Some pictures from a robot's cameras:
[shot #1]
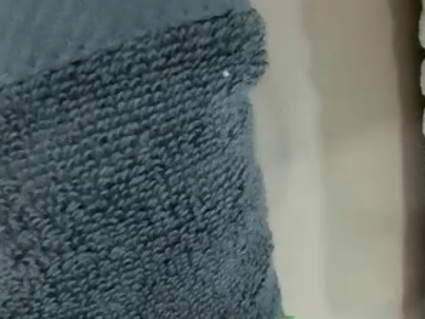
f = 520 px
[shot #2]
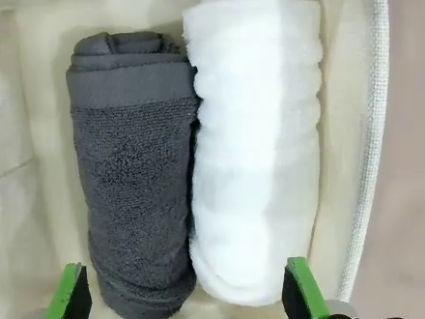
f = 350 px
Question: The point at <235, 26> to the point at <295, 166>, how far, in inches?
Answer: about 3 inches

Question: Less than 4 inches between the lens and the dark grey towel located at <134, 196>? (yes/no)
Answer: no

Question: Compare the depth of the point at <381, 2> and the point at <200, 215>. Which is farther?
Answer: the point at <200, 215>

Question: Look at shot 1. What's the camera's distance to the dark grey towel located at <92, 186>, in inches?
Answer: about 3 inches

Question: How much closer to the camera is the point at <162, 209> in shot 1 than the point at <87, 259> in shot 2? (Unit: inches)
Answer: 8 inches

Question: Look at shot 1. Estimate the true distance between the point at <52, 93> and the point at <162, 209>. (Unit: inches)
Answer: about 1 inch

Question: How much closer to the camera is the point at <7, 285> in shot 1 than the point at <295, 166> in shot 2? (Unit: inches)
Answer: 4 inches

